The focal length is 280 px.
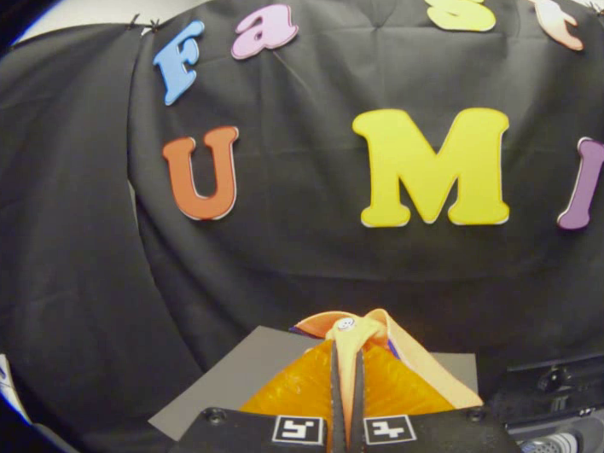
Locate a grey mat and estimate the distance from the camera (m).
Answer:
[241, 382], 0.318 m

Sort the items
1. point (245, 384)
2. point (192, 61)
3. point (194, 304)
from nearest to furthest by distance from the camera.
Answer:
point (245, 384) → point (192, 61) → point (194, 304)

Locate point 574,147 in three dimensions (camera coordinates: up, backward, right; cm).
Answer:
(24.7, -41.1, 65.0)

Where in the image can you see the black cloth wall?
(53, 264)

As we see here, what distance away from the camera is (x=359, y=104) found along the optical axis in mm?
595

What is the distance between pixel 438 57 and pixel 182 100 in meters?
0.768

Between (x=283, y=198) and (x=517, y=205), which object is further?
(x=283, y=198)

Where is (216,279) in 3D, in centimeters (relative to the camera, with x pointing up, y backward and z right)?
(-20.3, -92.4, -30.2)

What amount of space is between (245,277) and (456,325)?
667mm

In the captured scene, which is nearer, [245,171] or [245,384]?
[245,384]

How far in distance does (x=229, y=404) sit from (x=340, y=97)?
0.717 m

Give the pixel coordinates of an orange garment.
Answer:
(393, 387)

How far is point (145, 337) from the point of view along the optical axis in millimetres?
798

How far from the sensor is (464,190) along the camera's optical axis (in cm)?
55.5

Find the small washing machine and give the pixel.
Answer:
(565,426)

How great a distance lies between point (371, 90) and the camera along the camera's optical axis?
0.576 metres

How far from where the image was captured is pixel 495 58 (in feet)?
1.420

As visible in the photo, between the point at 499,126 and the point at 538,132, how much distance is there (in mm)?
111

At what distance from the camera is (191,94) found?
760 mm

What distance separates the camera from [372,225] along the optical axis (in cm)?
66.5

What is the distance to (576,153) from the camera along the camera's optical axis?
1.358ft
